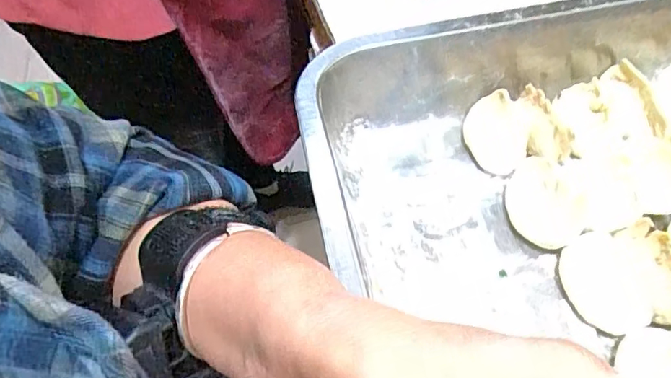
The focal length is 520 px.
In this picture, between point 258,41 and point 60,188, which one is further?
point 258,41

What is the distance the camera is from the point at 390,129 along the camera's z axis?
35.9cm

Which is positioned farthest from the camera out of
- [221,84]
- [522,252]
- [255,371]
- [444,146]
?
[221,84]

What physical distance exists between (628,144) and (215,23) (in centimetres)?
48.3

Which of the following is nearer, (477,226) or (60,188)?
(60,188)

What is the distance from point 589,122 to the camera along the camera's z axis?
13.50 inches

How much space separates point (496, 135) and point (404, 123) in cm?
6.2

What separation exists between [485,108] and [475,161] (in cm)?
3.8

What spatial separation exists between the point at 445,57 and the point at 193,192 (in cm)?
18.5

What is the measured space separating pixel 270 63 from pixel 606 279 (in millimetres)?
537

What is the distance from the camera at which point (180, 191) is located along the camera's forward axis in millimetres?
253

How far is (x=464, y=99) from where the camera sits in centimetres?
36.5

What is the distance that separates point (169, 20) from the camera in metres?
0.567

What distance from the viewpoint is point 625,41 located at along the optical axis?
370 millimetres

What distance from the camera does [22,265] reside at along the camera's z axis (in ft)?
0.573

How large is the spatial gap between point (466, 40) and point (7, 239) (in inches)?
10.80

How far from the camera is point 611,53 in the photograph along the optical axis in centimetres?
37.3

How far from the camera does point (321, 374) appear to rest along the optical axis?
0.153 metres

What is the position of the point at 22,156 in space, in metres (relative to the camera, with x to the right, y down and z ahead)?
(-0.131, -0.014, 0.218)

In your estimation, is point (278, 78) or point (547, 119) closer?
point (547, 119)

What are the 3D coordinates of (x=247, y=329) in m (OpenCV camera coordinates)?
(-0.031, 0.050, 0.186)

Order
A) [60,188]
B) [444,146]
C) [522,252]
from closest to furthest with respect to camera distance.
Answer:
1. [60,188]
2. [522,252]
3. [444,146]

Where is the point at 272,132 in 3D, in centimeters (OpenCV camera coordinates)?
(-9.3, -8.3, 76.7)
